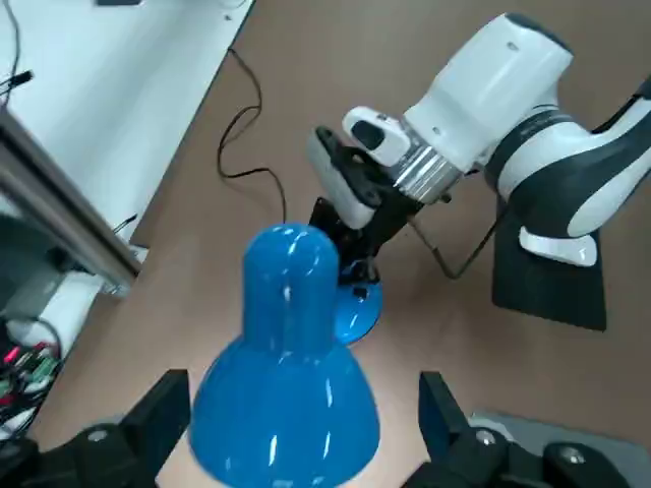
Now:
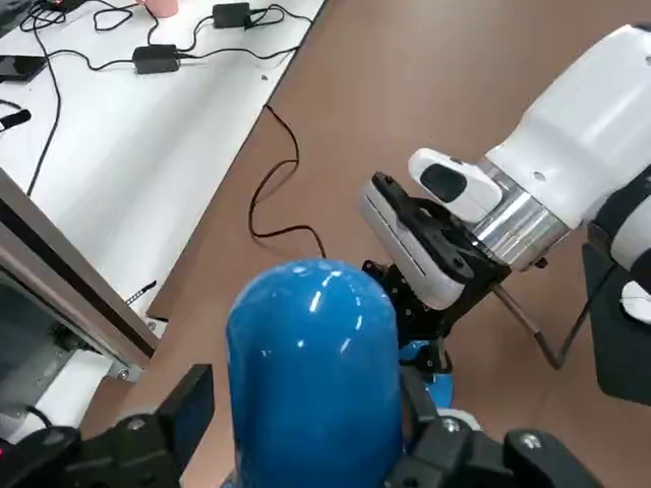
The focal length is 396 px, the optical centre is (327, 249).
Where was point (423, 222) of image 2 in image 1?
[350, 166]
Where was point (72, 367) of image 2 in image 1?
[68, 285]
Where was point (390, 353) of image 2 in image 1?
moved
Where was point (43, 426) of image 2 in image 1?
[49, 333]
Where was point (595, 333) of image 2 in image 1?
[500, 258]
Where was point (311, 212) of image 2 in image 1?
[271, 156]
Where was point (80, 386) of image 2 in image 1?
[77, 302]
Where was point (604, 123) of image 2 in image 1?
[483, 94]
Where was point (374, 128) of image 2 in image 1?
[332, 75]
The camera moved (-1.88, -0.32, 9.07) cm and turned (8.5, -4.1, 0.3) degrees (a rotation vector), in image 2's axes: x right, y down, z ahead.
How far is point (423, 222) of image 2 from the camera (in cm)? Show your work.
Match in image 1: (350, 166)
Lens distortion: small
With the camera's turn undone = (350, 166) rotated by (-8.5, 4.1, -0.3) degrees = (378, 225)
Parallax in x = 378 - 423 = -45 px
Pixels from centre = 378 - 327 = 51 px
Depth = (focal length · move right - pixels from centre · move ahead) / parallax = (396 · (-1.88) - 51 · 9.07) / (-45) = (-744.48 - 462.57) / (-45) = -1207.05 / (-45) = 26.8 cm
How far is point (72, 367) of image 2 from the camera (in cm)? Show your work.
Match in image 1: (68, 285)
Lens distortion: small
With the camera's turn undone = (68, 285) rotated by (-8.5, 4.1, -0.3) degrees = (101, 344)
Parallax in x = 101 - 72 = 29 px
Pixels from centre = 101 - 327 = -226 px
Depth = (focal length · move right - pixels from centre · move ahead) / parallax = (396 · (-1.88) - (-226) · 9.07) / 29 = (-744.48 - (-2049.82)) / 29 = 1305.34 / 29 = 45.0 cm
